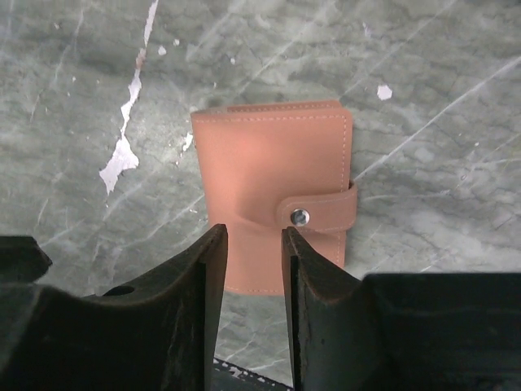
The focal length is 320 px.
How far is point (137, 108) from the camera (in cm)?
17.2
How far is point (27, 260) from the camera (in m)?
0.079
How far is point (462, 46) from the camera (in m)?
0.144
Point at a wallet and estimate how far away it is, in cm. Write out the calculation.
Pixel: (275, 160)
Edge pixels: (206, 204), (357, 193)
Span in the image = sqrt((357 - 206)**2 + (204 - 193)**2) = 151 px
Actual span ~ 8.0 cm
Depth = focal length * actual span / span in the image = 320 * 8.0 / 151 = 17.0 cm
